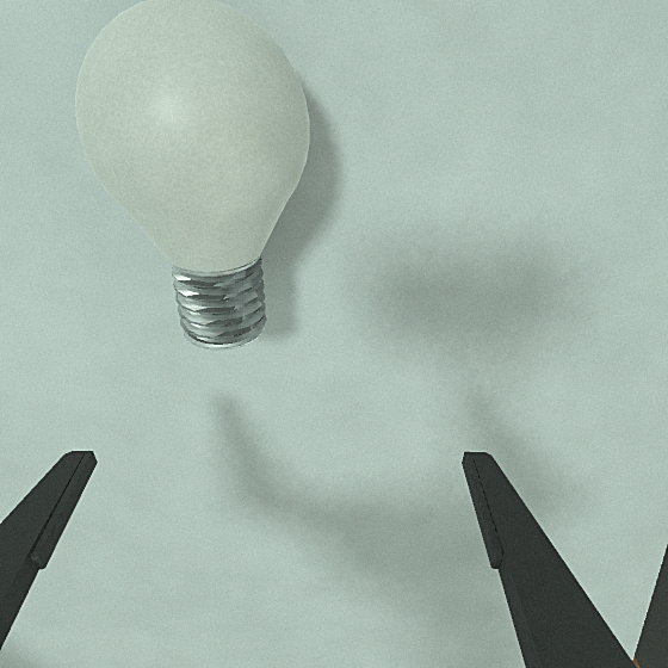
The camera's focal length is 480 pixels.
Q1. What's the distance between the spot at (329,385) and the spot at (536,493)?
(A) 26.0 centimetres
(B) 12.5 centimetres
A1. (B) 12.5 centimetres

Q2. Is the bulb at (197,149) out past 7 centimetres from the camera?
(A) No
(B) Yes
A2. (B) Yes

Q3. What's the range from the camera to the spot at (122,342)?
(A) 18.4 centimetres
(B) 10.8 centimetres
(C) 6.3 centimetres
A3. (A) 18.4 centimetres

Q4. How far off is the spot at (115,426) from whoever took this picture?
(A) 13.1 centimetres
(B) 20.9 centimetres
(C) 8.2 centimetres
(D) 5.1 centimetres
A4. (B) 20.9 centimetres

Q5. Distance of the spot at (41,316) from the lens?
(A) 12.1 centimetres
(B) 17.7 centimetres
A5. (B) 17.7 centimetres

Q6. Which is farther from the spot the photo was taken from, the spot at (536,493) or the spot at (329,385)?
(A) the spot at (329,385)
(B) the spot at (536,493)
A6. (B) the spot at (536,493)

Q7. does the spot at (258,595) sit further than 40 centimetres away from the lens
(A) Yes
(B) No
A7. (B) No

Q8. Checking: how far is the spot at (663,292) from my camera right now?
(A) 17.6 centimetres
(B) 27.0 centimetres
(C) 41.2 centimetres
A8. (A) 17.6 centimetres

